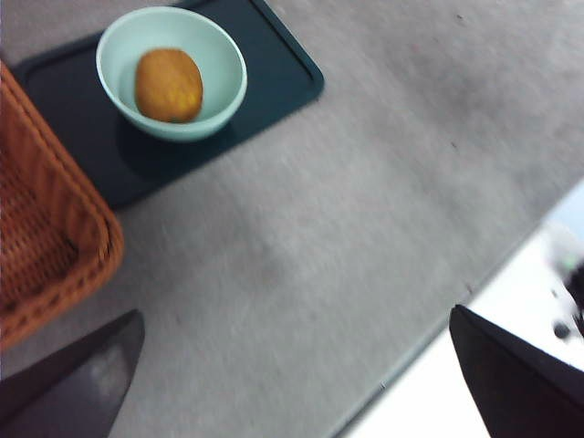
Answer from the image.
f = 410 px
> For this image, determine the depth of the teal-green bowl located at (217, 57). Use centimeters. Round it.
About 39 cm.
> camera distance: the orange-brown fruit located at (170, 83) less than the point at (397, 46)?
yep
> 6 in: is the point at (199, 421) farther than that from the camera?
yep
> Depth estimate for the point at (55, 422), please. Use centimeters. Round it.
Roughly 8 cm from the viewpoint.
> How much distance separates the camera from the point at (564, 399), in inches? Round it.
About 3 in from the camera.
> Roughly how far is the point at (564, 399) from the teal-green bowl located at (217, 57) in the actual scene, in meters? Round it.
About 0.39 m apart.
